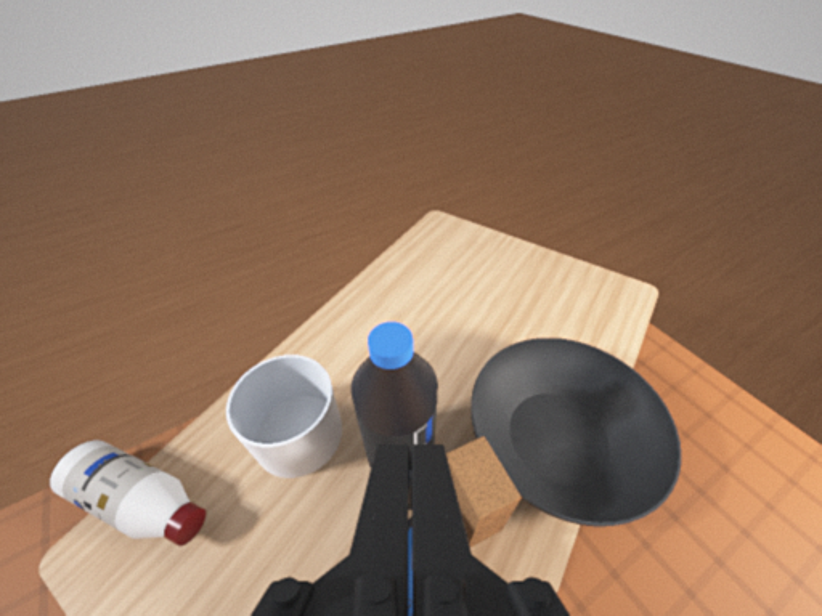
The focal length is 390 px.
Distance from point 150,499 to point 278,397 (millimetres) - 137 mm
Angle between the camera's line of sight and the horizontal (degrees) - 47 degrees
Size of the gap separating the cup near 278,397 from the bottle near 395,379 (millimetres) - 29 mm
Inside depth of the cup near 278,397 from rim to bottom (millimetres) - 72 mm
